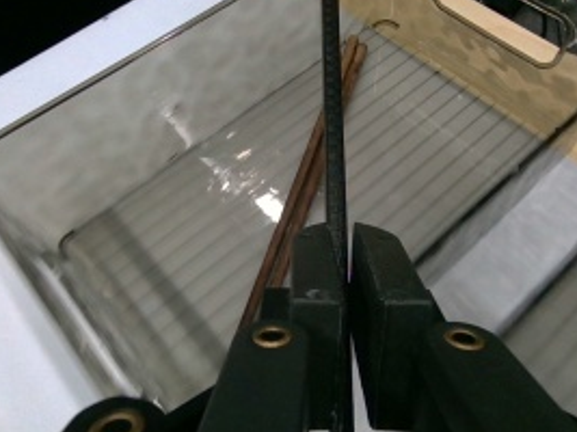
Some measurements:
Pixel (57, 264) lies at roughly two hundred eighteen millimetres from the camera.
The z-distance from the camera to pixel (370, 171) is two hundred sixty-two millimetres.
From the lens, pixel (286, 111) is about two hundred eighty-five millimetres away.
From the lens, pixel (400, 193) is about two hundred fifty-four millimetres away.
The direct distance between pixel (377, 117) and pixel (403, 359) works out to two hundred twenty-four millimetres.
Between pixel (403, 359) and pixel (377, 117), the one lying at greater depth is pixel (377, 117).
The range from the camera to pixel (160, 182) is two hundred sixty-seven millimetres.
